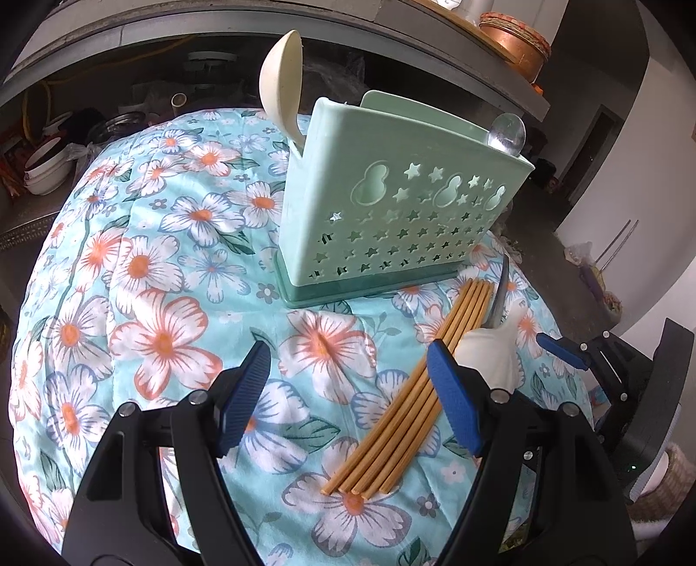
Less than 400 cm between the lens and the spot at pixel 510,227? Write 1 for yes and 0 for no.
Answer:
1
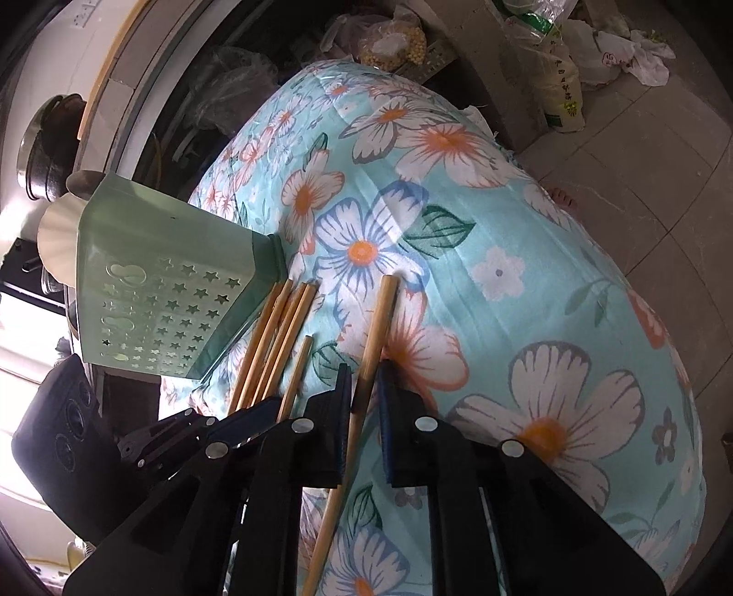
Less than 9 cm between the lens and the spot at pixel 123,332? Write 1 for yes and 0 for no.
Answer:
0
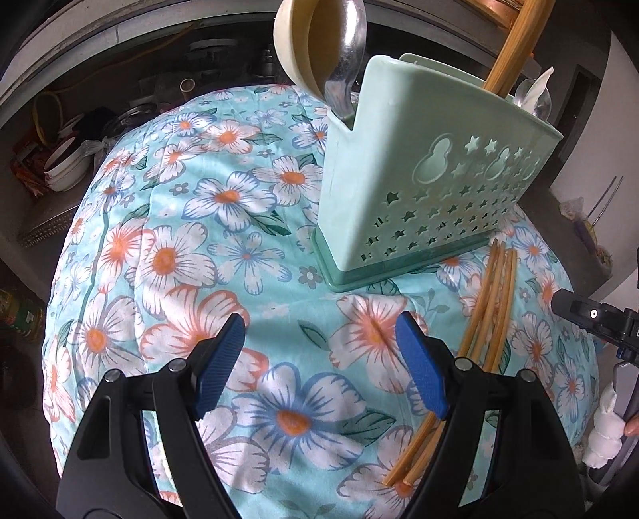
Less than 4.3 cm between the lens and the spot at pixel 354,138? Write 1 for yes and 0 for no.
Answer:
0
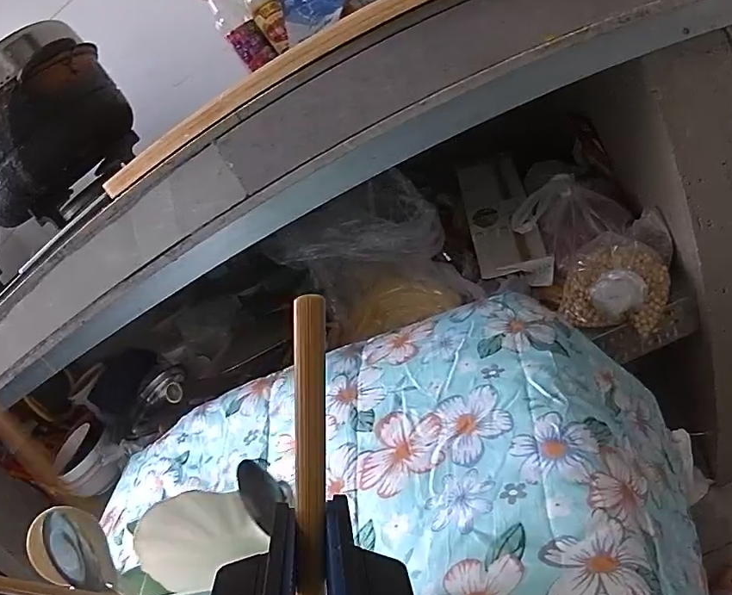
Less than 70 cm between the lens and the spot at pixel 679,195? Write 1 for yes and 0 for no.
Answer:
1
